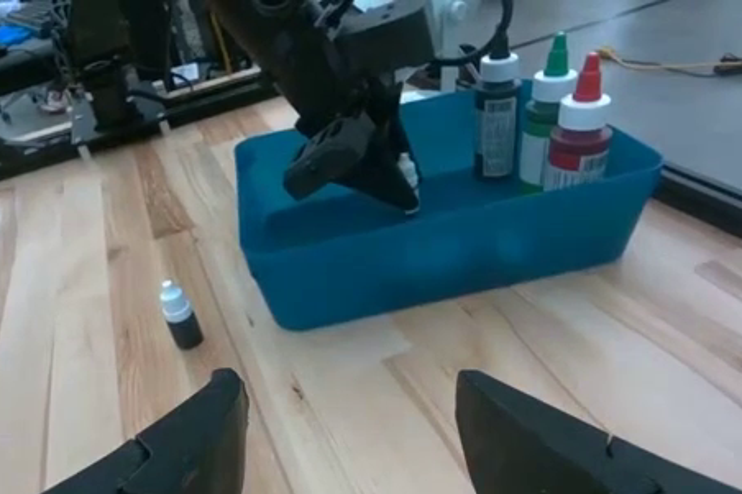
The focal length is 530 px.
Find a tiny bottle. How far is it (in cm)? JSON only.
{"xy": [178, 312], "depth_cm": 33.7}
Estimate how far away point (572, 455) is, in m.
0.07
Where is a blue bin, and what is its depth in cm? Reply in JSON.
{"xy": [350, 261], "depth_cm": 31.1}
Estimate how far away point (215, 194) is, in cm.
53.2
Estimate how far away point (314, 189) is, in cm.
33.9
